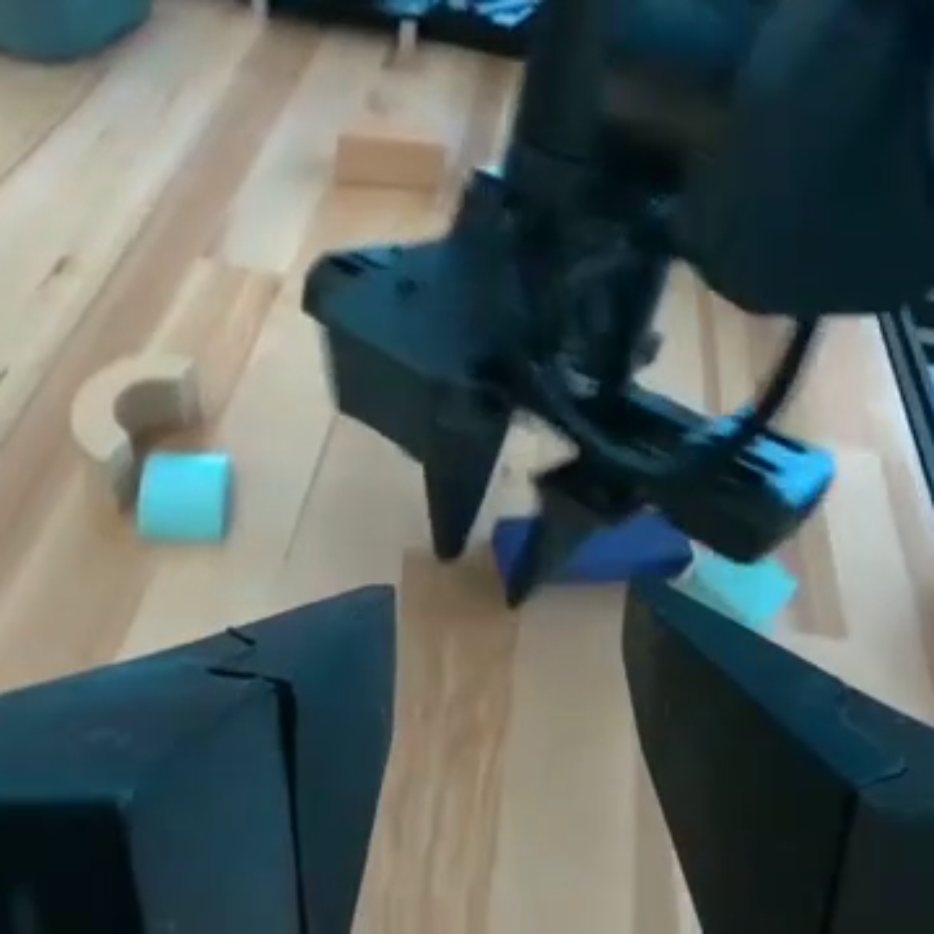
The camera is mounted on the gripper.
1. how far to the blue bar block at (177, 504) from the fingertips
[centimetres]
22.3 cm
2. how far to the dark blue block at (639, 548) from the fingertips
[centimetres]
22.2 cm
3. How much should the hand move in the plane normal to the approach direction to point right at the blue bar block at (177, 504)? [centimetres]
left 10.4 cm; down 6.0 cm
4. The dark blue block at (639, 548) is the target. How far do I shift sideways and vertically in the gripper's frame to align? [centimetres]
right 6.8 cm; down 8.0 cm
